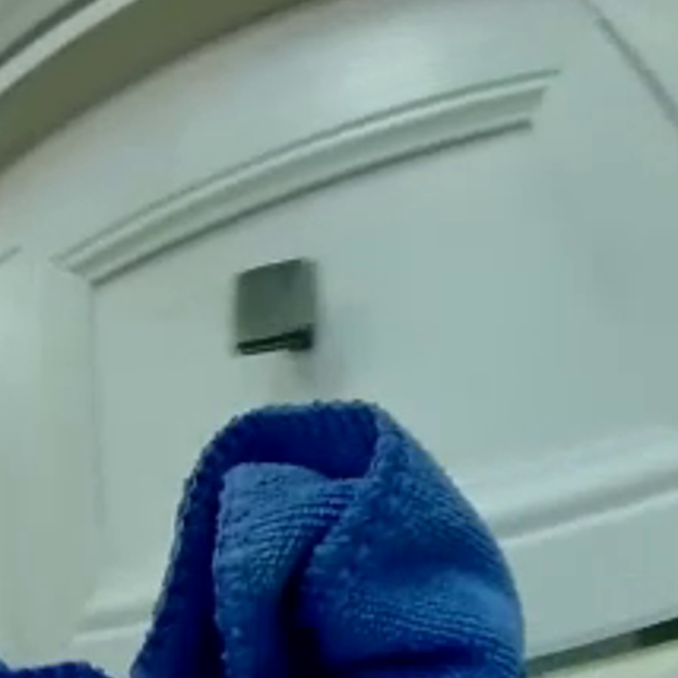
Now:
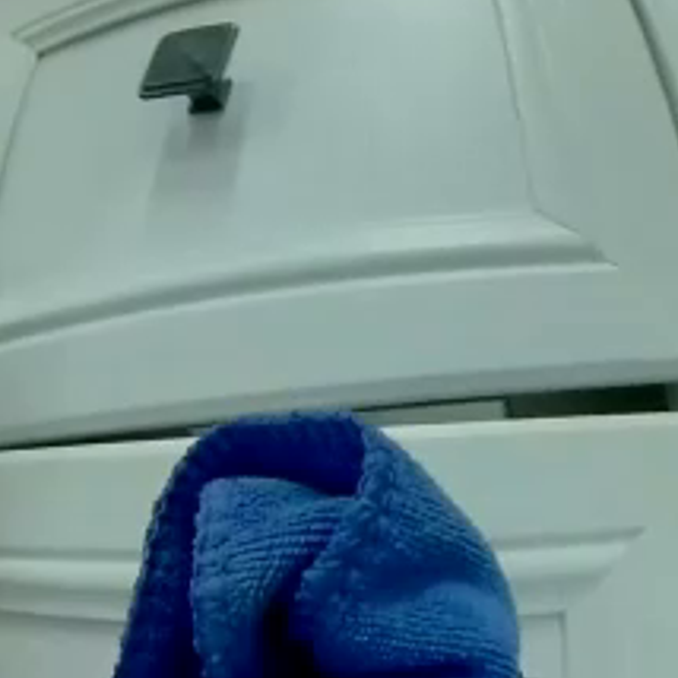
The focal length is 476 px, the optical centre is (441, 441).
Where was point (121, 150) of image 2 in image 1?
[213, 402]
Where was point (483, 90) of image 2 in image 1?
[577, 285]
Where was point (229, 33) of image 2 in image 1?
[308, 268]
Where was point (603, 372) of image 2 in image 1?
out of view
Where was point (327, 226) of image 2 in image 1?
[462, 473]
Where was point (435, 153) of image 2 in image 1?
[550, 370]
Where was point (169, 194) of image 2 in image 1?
hidden
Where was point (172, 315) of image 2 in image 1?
hidden
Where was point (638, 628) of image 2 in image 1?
out of view
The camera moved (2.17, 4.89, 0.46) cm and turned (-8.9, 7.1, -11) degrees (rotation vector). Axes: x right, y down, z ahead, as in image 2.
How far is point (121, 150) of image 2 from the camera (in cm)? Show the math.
Same point in image 1: (213, 402)
Lens distortion: too large to triangulate
Estimated depth ≈ 13.1 cm
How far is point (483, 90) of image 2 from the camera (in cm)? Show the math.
Same point in image 1: (577, 285)
Lens distortion: too large to triangulate
Estimated depth ≈ 13.0 cm
